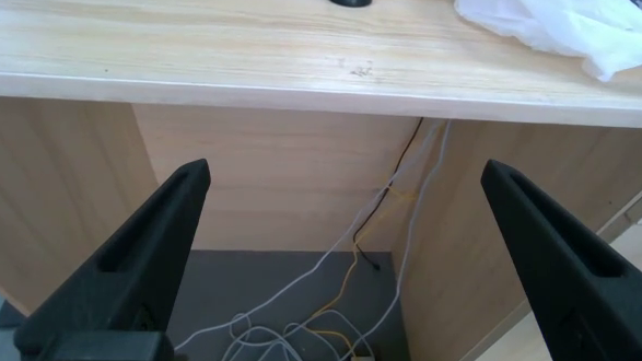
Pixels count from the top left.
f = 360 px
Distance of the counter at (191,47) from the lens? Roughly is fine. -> Approx. 30 centimetres
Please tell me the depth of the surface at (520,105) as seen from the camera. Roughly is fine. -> Approx. 30 centimetres
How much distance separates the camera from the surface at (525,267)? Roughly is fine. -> Approx. 11 centimetres
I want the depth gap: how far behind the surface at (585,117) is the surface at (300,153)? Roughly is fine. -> Approx. 61 centimetres
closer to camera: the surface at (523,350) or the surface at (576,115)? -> The surface at (576,115)
